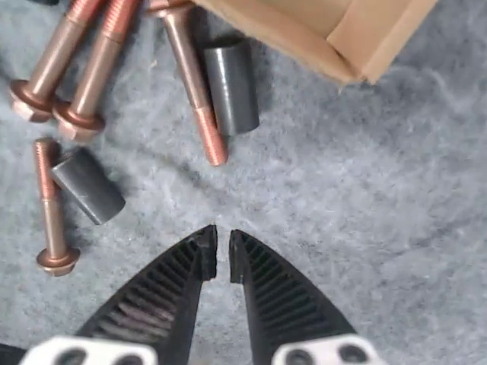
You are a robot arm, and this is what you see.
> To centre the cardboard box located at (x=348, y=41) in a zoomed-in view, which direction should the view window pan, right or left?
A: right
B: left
A
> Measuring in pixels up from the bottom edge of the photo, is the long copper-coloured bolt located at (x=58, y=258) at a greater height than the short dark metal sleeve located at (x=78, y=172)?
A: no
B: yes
A
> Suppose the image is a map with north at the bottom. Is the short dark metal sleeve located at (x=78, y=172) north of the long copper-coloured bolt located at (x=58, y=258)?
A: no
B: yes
A
